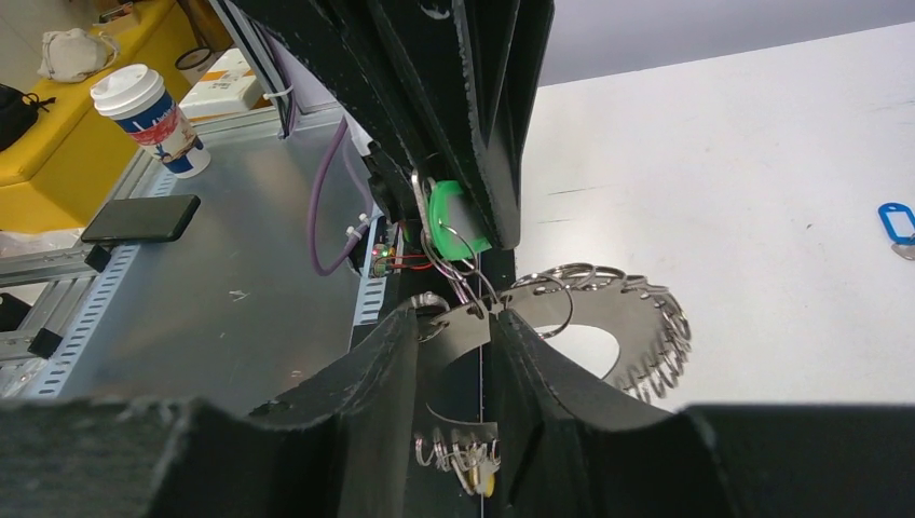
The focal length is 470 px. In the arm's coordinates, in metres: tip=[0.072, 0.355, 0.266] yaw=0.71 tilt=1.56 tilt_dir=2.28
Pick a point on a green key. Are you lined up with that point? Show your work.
Green key: at (452, 216)
Where the gripper would land if lowered straight down: (456, 324)
Error right in the picture ≈ 0.008 m
Error up in the picture ≈ 0.012 m
Picture right, in the arm's axes = (cos(yaw), sin(yaw)) = (cos(0.71), sin(0.71)) = (0.758, 0.652)
Picture up, in the arm's axes = (-sin(yaw), cos(yaw)) = (-0.652, 0.758)
Move = error right × picture right + error up × picture up = 0.008 × (0.758, 0.652) + 0.012 × (-0.652, 0.758) = (-0.002, 0.014) m
Target = tip + move = (0.072, 0.355) + (-0.002, 0.014) = (0.070, 0.369) m
Distance to move = √((-0.002)² + 0.014²) = 0.014 m
Lined up (within 0.02 m)? 0.014 < 0.02, so yes
